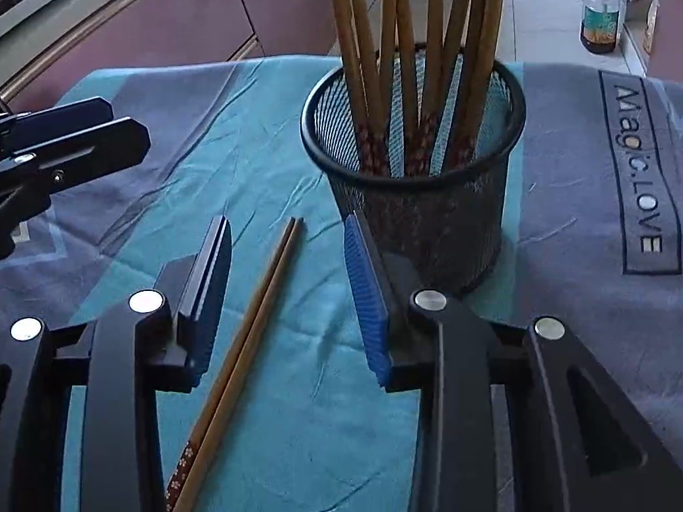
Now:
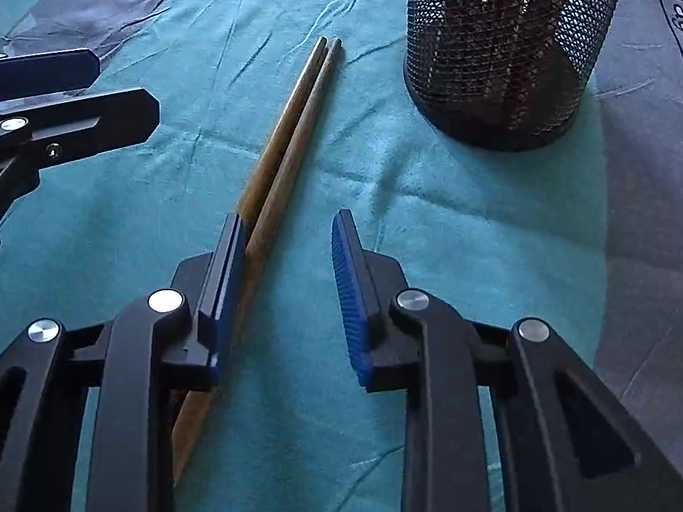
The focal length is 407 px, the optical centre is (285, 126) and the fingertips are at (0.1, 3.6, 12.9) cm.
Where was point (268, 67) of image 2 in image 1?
[252, 242]
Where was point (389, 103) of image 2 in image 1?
[337, 273]
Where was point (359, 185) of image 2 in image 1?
[309, 338]
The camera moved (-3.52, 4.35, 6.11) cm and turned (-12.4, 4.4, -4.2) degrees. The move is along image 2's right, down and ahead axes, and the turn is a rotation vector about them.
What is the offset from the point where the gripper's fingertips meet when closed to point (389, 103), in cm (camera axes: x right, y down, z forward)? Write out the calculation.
In image 1: (337, 273)
Lens distortion: small
With the camera's turn undone = (337, 273) rotated by (12.4, -4.4, 4.2) degrees = (296, 181)
Shift in x = 296 - 389 = -93 px
Pixels from centre = 296 - 285 = 11 px
Depth = (focal length * move right - pixels from centre * move ahead) / shift = (407 * (-3.52) - 11 * 6.11) / (-93) = (-1432.64 - 67.21) / (-93) = -1499.85 / (-93) = 16.1 cm
Right of the camera = (x - centre x) * depth / focal length = (389 - 285) * 16.1 / 407 = 4.1 cm
Down from the camera = (y - centre y) * depth / focal length = (103 - 126) * 16.1 / 407 = -0.9 cm
From the fingertips = (right, down, depth) - fingertips = (4.1, -0.9, 16.1) - (0.1, 3.6, 12.9) = (4.0, -4.5, 3.2) cm
Would the fingertips close on that exact spot? no
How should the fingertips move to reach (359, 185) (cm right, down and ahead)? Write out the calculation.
In image 1: (309, 338)
Lens distortion: noticeable, but triangulation still works here
With the camera's turn undone = (309, 338) rotated by (12.4, -4.4, 4.2) degrees = (266, 236)
Shift in x = 266 - 359 = -93 px
Pixels from centre = 266 - 285 = -19 px
Depth = (focal length * move right - pixels from centre * move ahead) / shift = (407 * (-3.52) - (-19) * 6.11) / (-93) = (-1432.64 - (-116.09)) / (-93) = -1316.55 / (-93) = 14.2 cm
Right of the camera = (x - centre x) * depth / focal length = (359 - 285) * 14.2 / 407 = 2.6 cm
Down from the camera = (y - centre y) * depth / focal length = (185 - 126) * 14.2 / 407 = 2.1 cm
From the fingertips = (right, down, depth) - fingertips = (2.6, 2.1, 14.2) - (0.1, 3.6, 12.9) = (2.5, -1.5, 1.3) cm
Would the fingertips close on that exact spot? no
